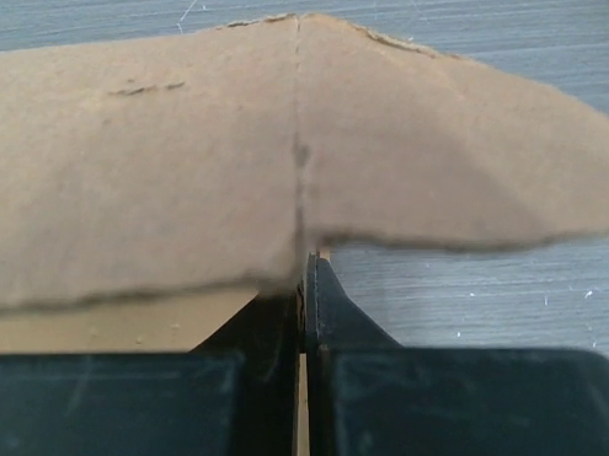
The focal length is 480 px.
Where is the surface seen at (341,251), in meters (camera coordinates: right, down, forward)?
(0.023, 0.014, 0.303)

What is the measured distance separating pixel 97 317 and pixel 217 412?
30.1 cm

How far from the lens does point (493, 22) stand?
0.341 metres

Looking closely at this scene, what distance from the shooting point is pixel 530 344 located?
0.920 feet

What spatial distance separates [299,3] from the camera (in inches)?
14.12

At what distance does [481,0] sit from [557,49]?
6.6 cm

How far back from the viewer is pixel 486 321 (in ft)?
0.938

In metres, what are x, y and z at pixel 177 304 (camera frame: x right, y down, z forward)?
(-0.080, 0.048, 0.309)

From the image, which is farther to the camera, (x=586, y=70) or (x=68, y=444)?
(x=586, y=70)

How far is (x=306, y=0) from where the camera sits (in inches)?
14.11

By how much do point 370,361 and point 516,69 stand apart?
0.349 m

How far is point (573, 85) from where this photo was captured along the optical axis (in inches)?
12.72

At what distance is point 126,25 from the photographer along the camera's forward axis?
365 mm

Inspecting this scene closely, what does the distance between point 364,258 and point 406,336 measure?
0.171ft

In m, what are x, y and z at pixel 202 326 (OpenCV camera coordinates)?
(-0.063, 0.061, 0.302)

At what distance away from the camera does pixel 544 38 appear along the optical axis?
1.098 ft

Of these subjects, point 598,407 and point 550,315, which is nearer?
point 598,407

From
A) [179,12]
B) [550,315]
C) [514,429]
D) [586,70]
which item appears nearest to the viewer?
[514,429]

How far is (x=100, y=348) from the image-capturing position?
301 mm

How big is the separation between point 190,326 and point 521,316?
7.86 inches

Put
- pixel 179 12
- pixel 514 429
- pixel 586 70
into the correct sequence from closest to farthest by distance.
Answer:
pixel 514 429 < pixel 586 70 < pixel 179 12

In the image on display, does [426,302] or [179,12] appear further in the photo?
[179,12]
